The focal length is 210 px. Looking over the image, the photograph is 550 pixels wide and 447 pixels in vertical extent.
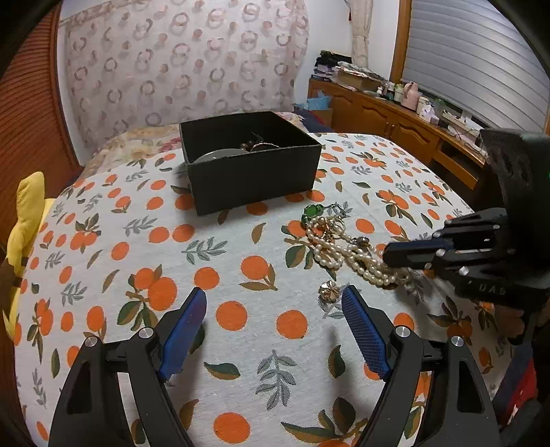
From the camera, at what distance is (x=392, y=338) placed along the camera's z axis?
0.225ft

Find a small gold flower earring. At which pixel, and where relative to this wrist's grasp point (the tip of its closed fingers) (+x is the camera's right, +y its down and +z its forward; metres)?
[328, 291], offset (0.039, 0.006, 0.016)

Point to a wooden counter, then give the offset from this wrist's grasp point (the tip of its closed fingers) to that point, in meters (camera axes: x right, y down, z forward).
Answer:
[395, 116], offset (0.847, -0.861, 1.012)

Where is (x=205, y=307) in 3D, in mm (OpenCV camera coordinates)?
(-41, 44, 116)

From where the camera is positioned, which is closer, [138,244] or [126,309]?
[126,309]

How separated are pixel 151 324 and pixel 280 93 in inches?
88.61

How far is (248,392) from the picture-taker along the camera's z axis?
0.099 m

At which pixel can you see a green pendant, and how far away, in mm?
(311,210), 201 mm

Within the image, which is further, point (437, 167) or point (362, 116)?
point (362, 116)

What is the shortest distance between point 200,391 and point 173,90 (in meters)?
2.092

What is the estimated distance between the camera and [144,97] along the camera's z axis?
52.06 inches

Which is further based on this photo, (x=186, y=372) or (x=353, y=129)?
(x=353, y=129)

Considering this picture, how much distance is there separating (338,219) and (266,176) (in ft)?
0.269

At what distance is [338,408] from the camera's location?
92 mm

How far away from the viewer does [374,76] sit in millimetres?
1256

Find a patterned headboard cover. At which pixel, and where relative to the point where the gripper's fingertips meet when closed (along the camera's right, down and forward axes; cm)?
(179, 69), offset (-83.4, -147.6, 115.6)

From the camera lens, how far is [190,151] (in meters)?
0.249

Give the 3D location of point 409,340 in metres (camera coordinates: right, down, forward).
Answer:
(0.053, 0.042, 0.064)

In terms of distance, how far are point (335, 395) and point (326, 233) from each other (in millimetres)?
133

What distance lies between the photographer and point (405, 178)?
0.286 meters

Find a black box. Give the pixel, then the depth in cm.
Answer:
(250, 165), 17.5 cm

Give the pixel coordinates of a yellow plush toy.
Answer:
[24, 220]

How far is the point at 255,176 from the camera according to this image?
0.611 ft
